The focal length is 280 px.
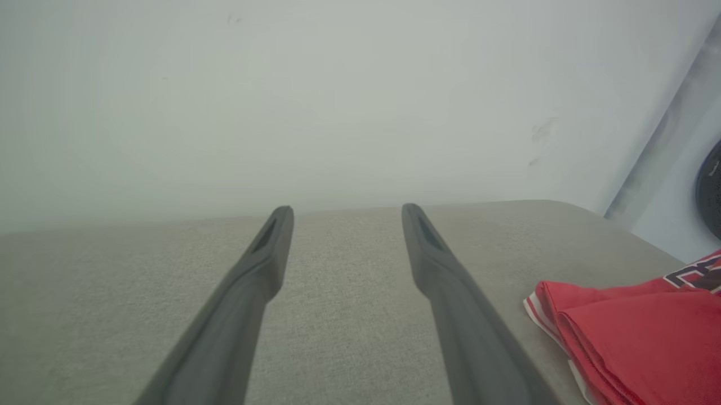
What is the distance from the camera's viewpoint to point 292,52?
1.505 feet

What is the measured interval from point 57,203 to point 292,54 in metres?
0.481

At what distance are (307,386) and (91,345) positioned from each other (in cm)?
16.8

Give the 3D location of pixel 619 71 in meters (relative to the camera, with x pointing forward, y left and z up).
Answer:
(0.689, -0.676, 0.313)

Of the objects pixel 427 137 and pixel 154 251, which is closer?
pixel 154 251

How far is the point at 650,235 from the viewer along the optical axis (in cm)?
81.8

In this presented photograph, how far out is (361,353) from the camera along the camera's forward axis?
221mm

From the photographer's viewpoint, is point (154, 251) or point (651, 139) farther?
point (651, 139)

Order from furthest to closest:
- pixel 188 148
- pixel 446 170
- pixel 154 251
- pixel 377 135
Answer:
1. pixel 446 170
2. pixel 377 135
3. pixel 188 148
4. pixel 154 251

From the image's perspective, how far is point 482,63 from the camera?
0.569 m

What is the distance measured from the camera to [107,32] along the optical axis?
1.239ft

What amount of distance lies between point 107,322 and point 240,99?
1.189 ft

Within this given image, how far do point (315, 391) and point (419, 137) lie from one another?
515mm

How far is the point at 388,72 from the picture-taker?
20.51 inches

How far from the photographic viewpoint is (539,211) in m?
0.504

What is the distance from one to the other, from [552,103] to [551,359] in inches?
25.48

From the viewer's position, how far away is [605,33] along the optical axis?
0.624 metres

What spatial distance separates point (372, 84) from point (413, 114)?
109 mm

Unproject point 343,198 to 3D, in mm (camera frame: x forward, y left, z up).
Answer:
(619, 33, -13)

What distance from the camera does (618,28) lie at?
0.627 metres

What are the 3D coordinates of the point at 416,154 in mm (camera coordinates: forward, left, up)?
(623, -129, 86)

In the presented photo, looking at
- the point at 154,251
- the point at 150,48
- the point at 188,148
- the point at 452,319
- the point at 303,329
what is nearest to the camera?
the point at 452,319

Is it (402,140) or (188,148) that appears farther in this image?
(402,140)
